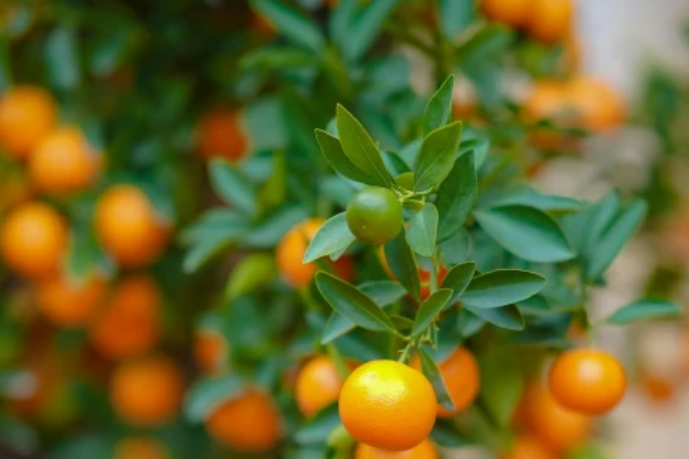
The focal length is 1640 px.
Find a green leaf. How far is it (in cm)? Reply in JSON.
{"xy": [526, 234], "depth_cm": 71.0}
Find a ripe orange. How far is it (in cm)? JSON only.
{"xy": [387, 405], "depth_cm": 64.4}
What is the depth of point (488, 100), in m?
0.845
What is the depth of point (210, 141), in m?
0.976
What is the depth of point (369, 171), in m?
0.663
